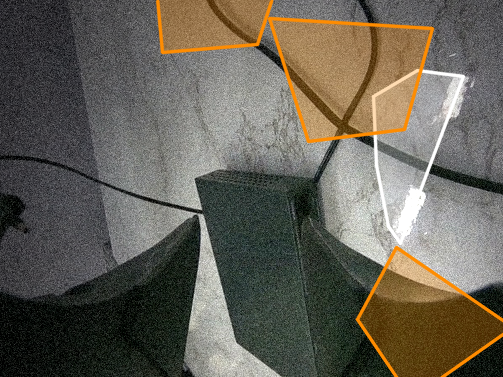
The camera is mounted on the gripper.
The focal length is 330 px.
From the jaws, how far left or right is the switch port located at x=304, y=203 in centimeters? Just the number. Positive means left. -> -3.2
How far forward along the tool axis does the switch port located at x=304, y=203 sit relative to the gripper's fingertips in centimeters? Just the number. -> 3.4
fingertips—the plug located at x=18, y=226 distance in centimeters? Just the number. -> 20.9
